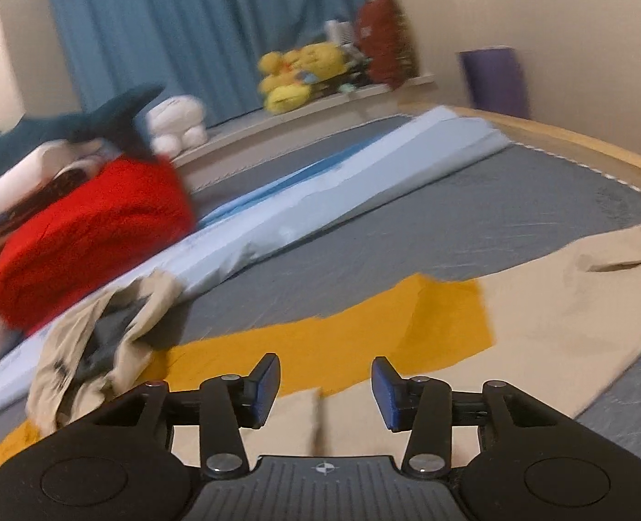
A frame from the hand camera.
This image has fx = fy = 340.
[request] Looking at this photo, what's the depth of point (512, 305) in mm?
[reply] approximately 326 millimeters
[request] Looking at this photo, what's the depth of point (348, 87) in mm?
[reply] approximately 1144 millimeters
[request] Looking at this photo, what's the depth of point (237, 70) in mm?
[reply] approximately 1546 millimeters
